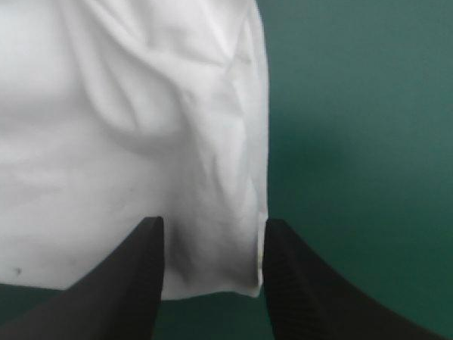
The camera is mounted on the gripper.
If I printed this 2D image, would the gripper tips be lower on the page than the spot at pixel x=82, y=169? yes
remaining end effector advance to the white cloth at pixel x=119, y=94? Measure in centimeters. 1.0
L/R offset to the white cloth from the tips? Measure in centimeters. 2.9 to the left
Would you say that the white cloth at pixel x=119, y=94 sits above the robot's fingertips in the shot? yes
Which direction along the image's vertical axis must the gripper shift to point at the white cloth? up
